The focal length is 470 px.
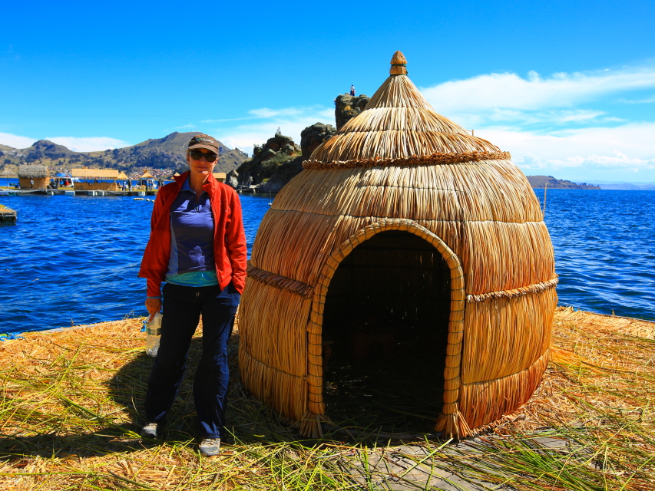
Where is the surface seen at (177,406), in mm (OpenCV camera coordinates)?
(-1349, 1454, 4221)

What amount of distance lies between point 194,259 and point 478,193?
7.83 feet

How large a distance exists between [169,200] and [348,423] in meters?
2.46

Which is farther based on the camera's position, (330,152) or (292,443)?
(330,152)

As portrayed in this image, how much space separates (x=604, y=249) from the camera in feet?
85.9

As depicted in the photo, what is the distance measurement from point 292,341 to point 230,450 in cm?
97

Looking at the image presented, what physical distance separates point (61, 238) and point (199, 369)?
2781 cm

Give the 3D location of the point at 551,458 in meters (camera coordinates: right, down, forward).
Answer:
(1.68, 1.60, 3.59)

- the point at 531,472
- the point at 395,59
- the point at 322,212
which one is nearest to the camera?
the point at 531,472

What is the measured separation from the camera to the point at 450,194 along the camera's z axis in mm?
3949

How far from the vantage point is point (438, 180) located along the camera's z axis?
403cm

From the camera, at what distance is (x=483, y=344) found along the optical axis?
12.8 ft

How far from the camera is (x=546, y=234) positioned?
4.73 metres

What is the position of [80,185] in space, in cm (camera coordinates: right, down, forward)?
(-4134, -1009, 7797)

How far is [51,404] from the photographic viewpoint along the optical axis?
419cm

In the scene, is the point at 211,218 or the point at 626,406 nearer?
the point at 211,218

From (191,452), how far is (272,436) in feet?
2.17

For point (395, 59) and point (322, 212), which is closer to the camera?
point (322, 212)

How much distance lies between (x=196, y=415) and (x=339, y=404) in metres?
1.41

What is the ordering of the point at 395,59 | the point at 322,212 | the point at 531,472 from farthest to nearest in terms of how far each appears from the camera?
the point at 395,59 → the point at 322,212 → the point at 531,472

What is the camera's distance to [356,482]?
3296mm

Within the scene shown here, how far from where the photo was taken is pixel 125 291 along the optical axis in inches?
572

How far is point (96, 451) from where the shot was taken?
352 cm
